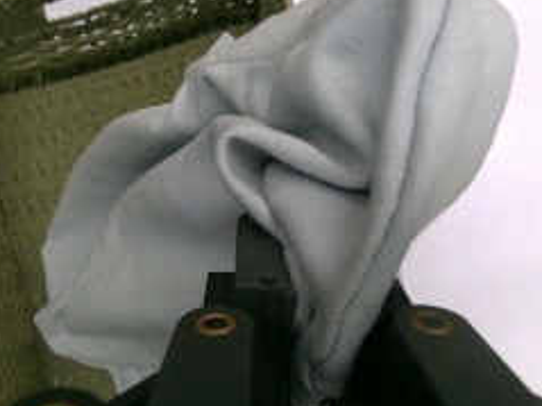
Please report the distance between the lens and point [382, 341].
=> 80 millimetres from the camera.
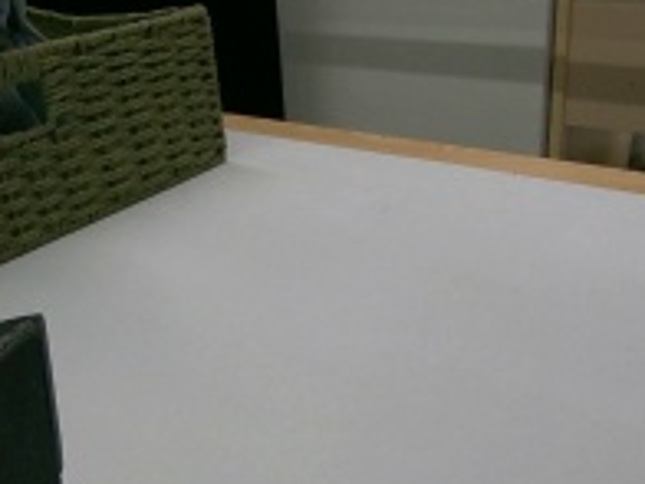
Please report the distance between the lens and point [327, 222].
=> 456 millimetres from the camera.
